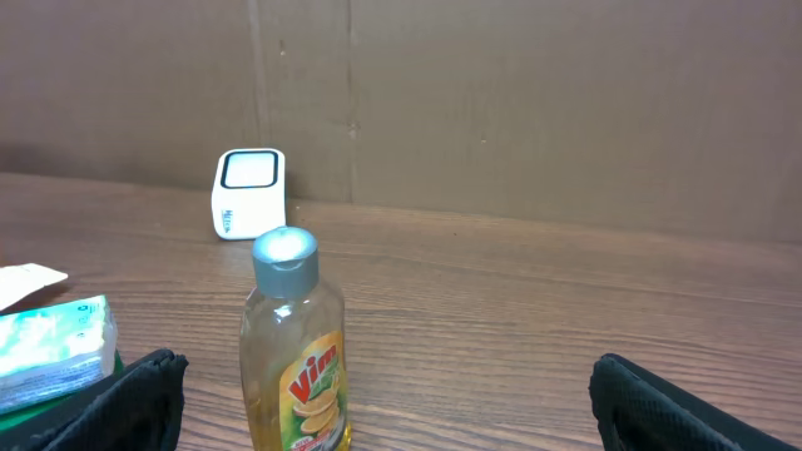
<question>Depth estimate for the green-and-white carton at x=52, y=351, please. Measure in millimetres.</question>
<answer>It's 198 millimetres away.</answer>
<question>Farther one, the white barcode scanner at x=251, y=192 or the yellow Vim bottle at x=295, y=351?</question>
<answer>The white barcode scanner is further away.</answer>
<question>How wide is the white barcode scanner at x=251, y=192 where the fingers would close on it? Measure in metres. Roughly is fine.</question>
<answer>About 0.09 metres, judging by the image.</answer>
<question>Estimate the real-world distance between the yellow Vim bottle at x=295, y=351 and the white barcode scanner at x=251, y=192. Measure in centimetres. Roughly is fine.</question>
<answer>Straight line: 36 centimetres.</answer>
